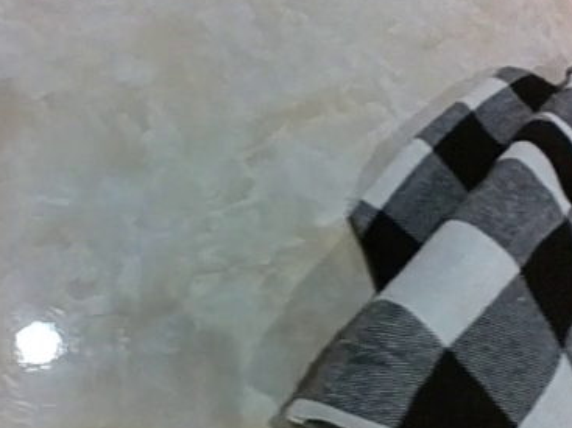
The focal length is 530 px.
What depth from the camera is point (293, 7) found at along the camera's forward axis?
9.28 inches

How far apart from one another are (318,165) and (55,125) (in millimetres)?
99

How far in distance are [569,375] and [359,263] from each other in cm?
8.9

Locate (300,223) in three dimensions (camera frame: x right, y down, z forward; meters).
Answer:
(0.005, 0.003, 0.192)

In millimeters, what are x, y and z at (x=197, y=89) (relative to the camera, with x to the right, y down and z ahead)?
(-33, -48, 198)

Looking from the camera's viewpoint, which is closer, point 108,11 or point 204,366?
point 204,366

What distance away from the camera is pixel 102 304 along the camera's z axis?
155 mm

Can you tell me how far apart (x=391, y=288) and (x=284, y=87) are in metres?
0.099

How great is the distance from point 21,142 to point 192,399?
10.3cm

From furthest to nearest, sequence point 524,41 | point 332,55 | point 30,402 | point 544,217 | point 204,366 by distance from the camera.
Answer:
point 524,41 > point 332,55 > point 544,217 > point 204,366 > point 30,402

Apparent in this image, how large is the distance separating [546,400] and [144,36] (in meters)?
0.200

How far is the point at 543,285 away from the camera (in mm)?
171

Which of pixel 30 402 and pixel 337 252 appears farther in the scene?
pixel 337 252

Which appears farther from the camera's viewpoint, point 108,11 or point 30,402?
point 108,11

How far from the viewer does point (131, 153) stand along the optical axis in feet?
0.583

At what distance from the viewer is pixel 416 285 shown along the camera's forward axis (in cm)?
15.6

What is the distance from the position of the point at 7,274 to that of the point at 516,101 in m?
0.235

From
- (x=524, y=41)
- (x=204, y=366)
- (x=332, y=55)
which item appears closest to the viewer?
(x=204, y=366)

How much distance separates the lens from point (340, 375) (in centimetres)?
13.9

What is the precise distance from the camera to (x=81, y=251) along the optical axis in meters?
0.159

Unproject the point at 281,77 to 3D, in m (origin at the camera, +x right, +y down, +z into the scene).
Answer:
(-0.001, -0.057, 0.216)

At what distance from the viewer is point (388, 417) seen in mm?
131

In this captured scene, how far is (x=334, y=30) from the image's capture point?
0.239 meters
